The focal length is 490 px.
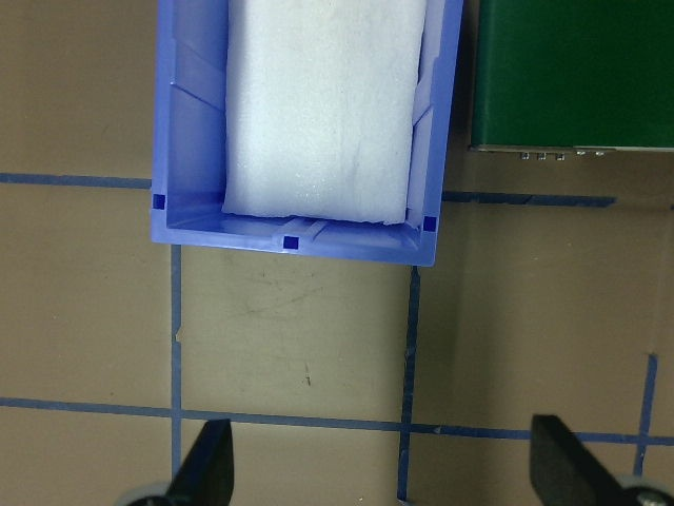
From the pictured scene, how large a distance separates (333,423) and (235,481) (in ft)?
0.409

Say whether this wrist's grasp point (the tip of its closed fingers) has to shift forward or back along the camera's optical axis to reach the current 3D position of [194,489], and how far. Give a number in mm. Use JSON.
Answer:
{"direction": "back", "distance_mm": 49}

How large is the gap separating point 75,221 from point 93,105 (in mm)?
115

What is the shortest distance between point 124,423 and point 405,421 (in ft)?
0.971

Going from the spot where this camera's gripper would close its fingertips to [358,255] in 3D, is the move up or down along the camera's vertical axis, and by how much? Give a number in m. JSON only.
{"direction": "up", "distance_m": 0.057}

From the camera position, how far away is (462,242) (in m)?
0.475

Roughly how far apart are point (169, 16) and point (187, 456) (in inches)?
11.88

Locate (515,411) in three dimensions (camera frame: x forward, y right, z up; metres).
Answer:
(0.496, 0.178, -0.159)

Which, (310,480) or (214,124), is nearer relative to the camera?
(214,124)

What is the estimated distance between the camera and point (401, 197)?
0.440 meters

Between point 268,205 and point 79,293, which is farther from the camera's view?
point 79,293

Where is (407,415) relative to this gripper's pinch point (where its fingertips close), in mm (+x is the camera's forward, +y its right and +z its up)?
(341, 56, -108)

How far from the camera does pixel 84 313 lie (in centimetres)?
50.2

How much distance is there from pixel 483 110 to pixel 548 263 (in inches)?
6.79

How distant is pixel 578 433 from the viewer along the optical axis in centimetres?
49.7

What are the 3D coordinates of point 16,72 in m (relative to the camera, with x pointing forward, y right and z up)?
(0.472, -0.314, 0.177)

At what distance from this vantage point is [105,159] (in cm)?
47.9

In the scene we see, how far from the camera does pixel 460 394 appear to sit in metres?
0.496

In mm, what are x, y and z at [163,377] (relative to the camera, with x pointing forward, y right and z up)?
(508, -183, -128)

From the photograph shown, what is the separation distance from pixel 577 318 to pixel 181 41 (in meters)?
0.428

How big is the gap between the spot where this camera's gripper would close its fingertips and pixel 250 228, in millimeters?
252

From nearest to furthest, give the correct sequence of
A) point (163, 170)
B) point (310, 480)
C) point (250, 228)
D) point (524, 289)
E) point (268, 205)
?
point (163, 170) → point (250, 228) → point (268, 205) → point (524, 289) → point (310, 480)

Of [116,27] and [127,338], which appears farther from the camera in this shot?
[127,338]

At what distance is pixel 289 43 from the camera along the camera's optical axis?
1.400ft

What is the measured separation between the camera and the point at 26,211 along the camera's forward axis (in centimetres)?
49.0

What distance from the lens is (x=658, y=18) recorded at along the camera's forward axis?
1.227ft

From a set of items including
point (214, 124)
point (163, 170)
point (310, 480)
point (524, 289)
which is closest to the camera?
point (163, 170)
